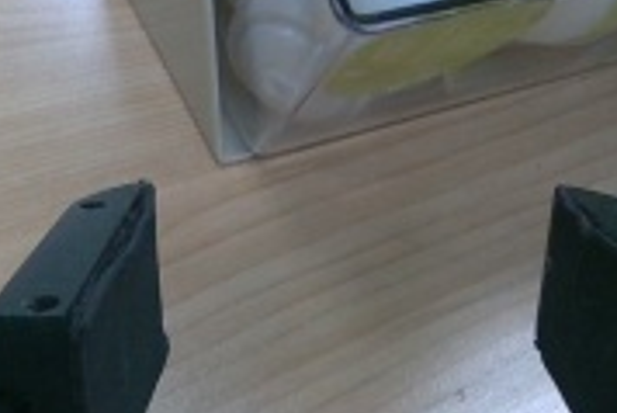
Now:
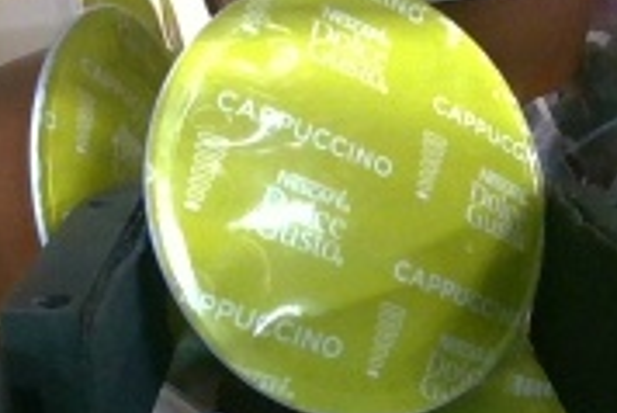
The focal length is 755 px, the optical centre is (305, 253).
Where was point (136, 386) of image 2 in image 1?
on the gripper
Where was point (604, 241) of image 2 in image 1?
on the gripper
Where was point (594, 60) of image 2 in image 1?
out of view
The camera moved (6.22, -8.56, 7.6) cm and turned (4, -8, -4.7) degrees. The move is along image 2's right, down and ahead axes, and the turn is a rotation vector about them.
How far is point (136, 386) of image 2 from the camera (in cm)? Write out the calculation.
In image 1: it moves with the camera, so can't triangulate
Depth: about 7.5 cm
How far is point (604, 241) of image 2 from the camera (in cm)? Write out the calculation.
In image 1: it moves with the camera, so can't triangulate
Depth: about 7.6 cm
